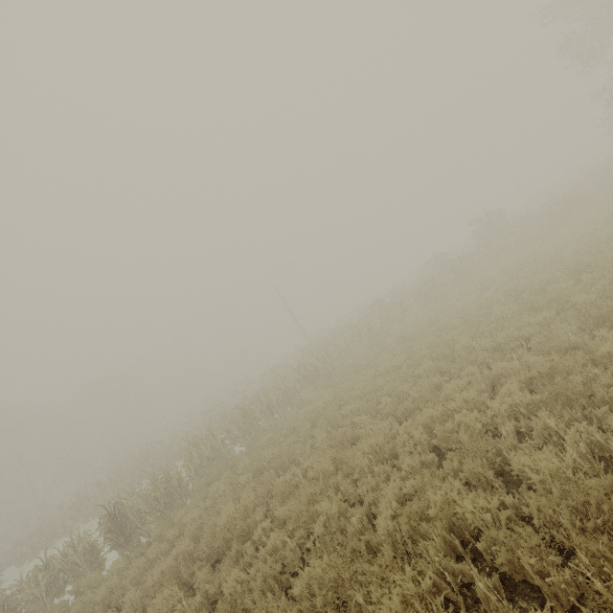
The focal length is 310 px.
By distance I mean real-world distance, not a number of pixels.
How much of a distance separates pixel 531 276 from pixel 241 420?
13462 millimetres

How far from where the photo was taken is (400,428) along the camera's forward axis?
700 cm

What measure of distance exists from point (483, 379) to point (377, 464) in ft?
10.3

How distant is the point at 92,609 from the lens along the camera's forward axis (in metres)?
7.98

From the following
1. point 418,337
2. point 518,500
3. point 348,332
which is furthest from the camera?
point 348,332

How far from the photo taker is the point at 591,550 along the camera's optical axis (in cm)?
277

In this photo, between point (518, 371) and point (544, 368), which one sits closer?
point (544, 368)

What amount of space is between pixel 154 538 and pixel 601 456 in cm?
1190

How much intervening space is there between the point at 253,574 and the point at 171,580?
2.59 metres

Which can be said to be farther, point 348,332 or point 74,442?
point 74,442

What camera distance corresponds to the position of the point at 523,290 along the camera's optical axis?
1145cm

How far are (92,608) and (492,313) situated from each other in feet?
47.9

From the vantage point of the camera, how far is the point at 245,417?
49.5 ft

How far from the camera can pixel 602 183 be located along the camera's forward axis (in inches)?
800

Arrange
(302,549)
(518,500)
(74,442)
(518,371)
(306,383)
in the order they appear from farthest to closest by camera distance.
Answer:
(74,442) > (306,383) > (518,371) > (302,549) > (518,500)

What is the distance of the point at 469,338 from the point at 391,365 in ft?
10.7

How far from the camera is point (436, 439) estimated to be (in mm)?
6121

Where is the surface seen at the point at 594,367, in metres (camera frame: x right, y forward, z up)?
(4.96, 5.28, -1.05)

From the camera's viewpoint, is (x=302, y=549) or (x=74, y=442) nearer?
(x=302, y=549)

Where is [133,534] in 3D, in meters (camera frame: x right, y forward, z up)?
(-6.21, 11.01, -8.20)

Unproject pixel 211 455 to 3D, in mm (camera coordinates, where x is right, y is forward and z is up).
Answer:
(-4239, 13633, -6625)
